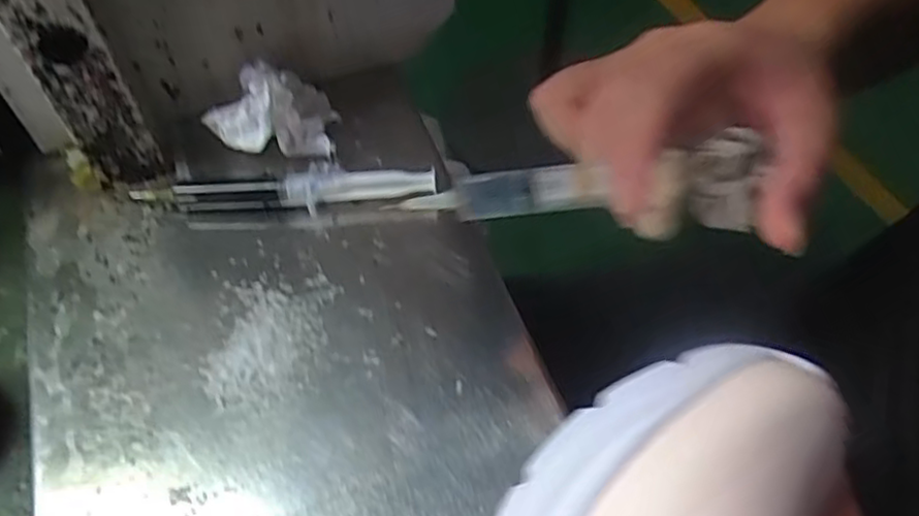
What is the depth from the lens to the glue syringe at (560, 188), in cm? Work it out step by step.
Edge pixels: (399, 204), (752, 220)
Physical size across the line of sight ≈ 12.9 cm
Apparent size = √((752 − 399)² + (220 − 204)²) = 353 px
Focal length ≈ 710 px
Distance from the camera = focal length × physical size ÷ apparent size = 710 × 12.9 ÷ 353 = 25.9 cm
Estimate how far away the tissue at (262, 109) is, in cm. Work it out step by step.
Edge pixels: (200, 117), (340, 117)
Physical size across the line of sight ≈ 8.1 cm
Apparent size = 340 − 200 = 140 px
Distance from the camera = focal length × physical size ÷ apparent size = 710 × 8.1 ÷ 140 = 41.1 cm
